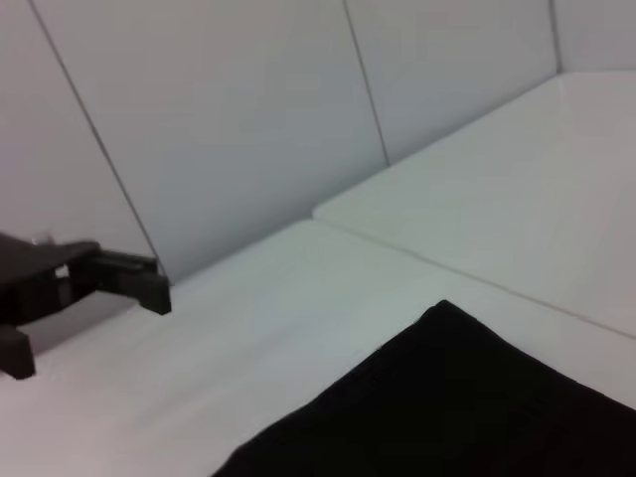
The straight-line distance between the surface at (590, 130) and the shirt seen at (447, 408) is 0.562 meters.
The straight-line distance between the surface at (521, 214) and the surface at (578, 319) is 0.212 meters.
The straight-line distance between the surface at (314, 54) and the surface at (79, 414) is 0.566 meters.
